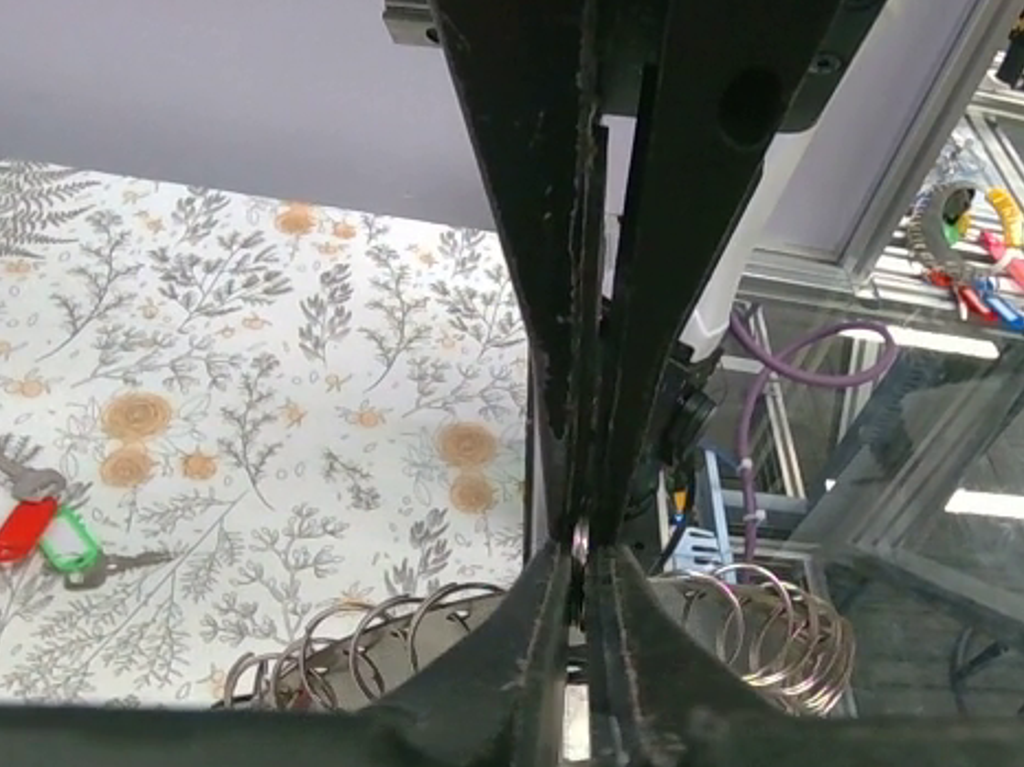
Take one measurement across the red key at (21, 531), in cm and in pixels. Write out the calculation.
True size ≈ 3.9 cm
Edge pixels: (1, 561), (44, 500)
Size in pixels = √((44 − 1)² + (561 − 500)²) = 75 px
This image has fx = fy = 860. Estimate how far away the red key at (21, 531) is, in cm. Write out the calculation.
Distance = focal length × true size ÷ size in pixels = 860 × 3.9 ÷ 75 = 44.7 cm
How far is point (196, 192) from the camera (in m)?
0.669
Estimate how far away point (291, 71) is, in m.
0.658
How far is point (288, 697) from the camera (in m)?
0.426
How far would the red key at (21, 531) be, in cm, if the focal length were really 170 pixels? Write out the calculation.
Distance = focal length × true size ÷ size in pixels = 170 × 3.9 ÷ 75 = 8.8 cm
